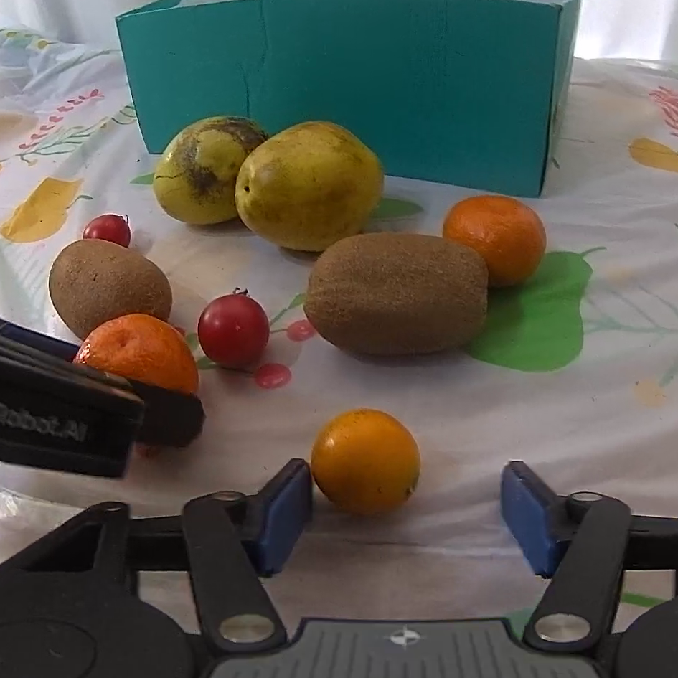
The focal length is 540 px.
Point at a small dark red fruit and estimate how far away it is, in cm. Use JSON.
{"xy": [231, 325], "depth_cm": 19.1}
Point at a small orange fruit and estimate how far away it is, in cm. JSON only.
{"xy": [502, 228], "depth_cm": 21.0}
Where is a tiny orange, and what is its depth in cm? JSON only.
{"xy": [139, 348], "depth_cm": 16.3}
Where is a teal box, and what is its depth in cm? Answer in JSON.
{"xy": [446, 63], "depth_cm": 24.3}
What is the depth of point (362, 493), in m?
0.147
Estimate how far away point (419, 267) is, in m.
0.186
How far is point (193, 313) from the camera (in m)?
0.226
